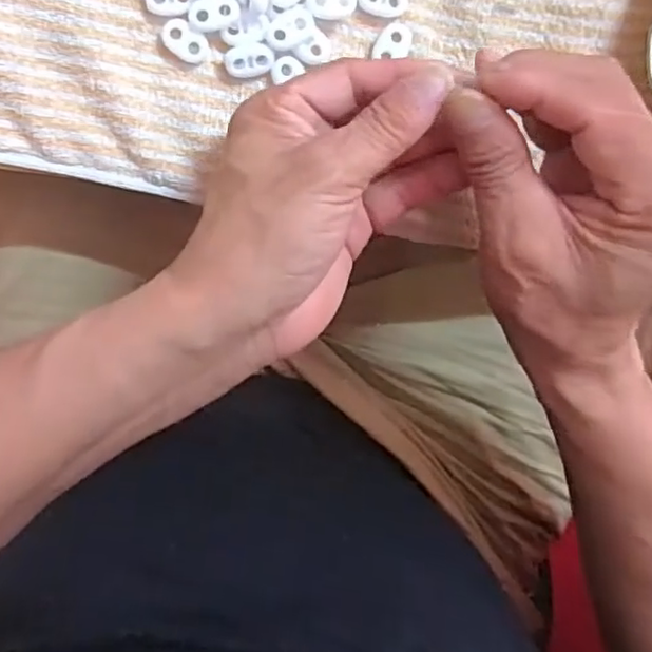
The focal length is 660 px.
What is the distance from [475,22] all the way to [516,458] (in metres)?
0.263

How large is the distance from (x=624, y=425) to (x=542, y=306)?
75mm

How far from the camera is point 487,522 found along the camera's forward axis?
0.450 meters

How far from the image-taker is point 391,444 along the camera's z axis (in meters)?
0.433

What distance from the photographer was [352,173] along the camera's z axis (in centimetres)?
23.3

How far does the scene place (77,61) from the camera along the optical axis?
0.866ft

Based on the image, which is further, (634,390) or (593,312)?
(634,390)

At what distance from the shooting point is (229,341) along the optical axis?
240mm

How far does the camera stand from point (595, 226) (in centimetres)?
23.8

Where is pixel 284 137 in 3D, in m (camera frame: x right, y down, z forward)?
(-0.016, -0.072, 0.239)

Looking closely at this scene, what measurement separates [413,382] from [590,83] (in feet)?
0.836

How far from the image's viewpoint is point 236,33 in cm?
27.2

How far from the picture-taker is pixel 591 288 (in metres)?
0.243

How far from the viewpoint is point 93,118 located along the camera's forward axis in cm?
27.7

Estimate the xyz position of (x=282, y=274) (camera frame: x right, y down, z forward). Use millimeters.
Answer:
(-16, -20, 229)

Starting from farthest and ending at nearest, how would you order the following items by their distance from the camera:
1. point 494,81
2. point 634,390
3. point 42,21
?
point 634,390 > point 42,21 > point 494,81

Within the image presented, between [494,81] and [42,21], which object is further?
[42,21]

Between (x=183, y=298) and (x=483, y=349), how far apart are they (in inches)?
10.13

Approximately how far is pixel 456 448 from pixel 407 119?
0.257 metres

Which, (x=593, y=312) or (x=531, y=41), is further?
(x=531, y=41)

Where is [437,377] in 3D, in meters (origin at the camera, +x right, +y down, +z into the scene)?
(0.067, 0.024, 0.450)

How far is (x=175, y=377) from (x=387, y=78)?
0.459ft

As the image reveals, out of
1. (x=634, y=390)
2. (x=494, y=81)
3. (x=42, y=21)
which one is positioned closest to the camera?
(x=494, y=81)
